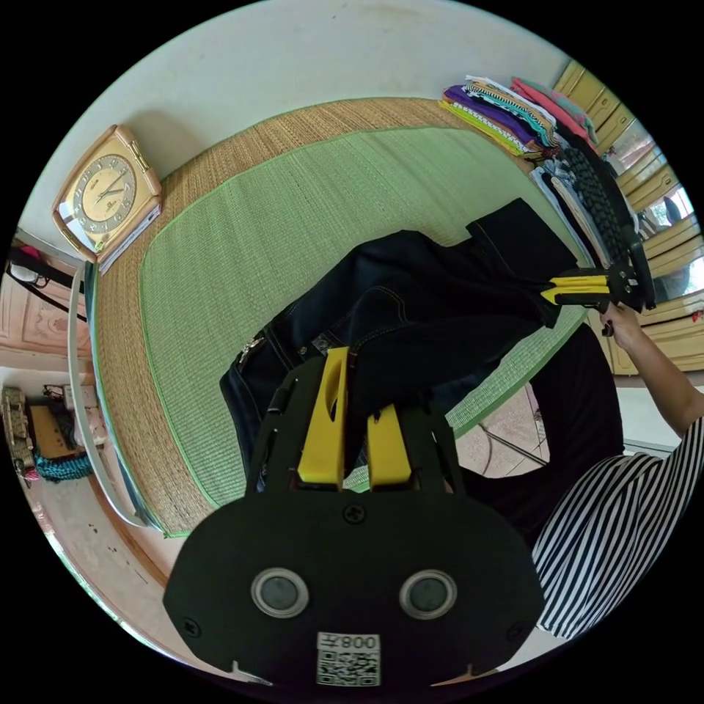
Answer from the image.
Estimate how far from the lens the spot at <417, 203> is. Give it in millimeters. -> 286
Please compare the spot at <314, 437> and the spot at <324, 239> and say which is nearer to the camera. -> spot at <314, 437>
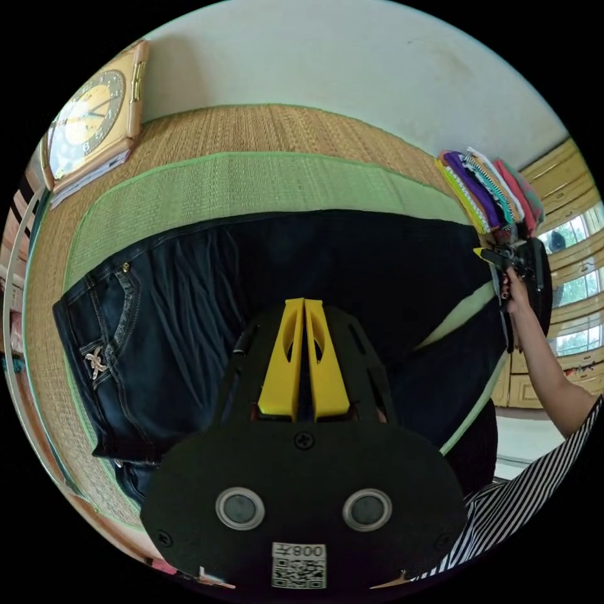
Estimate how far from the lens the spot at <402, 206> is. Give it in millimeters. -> 278
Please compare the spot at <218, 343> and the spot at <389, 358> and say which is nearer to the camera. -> spot at <218, 343>
